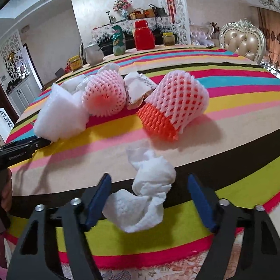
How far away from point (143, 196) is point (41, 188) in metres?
0.185

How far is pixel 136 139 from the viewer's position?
0.652ft

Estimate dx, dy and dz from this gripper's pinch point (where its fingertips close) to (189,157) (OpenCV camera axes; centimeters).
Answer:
(5.1, -1.7, 2.9)

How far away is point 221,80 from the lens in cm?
29.3

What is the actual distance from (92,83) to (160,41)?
98.07 inches

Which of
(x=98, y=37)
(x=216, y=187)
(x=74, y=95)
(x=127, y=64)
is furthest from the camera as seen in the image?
(x=98, y=37)

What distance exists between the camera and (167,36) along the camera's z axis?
730mm

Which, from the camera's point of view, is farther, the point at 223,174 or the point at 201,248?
the point at 223,174

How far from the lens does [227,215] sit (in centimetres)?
5.4

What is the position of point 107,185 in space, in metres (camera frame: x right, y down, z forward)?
(-0.028, 0.039, 0.109)

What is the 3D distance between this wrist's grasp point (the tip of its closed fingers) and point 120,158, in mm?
64

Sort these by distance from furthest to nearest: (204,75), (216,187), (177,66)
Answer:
(177,66) → (204,75) → (216,187)

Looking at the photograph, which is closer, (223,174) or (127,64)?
(223,174)

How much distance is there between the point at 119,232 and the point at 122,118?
0.616 feet

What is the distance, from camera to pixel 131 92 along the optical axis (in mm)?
242

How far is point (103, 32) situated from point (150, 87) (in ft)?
8.682

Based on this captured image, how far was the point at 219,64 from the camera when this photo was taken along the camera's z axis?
0.393 m

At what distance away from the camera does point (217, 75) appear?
12.39 inches

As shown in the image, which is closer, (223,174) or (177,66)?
(223,174)

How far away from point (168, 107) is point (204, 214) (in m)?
0.130

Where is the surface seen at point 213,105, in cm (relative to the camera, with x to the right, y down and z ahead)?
(14.0, -6.8, 22.2)

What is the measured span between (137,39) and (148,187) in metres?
0.971

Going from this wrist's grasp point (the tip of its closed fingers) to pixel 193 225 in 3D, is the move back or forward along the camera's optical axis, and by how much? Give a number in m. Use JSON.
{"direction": "back", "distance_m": 0.027}

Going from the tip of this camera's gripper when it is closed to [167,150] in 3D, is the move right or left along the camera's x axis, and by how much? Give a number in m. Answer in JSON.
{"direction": "right", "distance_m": 0.025}

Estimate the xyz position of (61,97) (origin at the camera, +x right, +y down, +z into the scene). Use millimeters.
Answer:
(-124, -66, 176)

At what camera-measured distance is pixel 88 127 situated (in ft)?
0.810

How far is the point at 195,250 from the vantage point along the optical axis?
3.24 inches
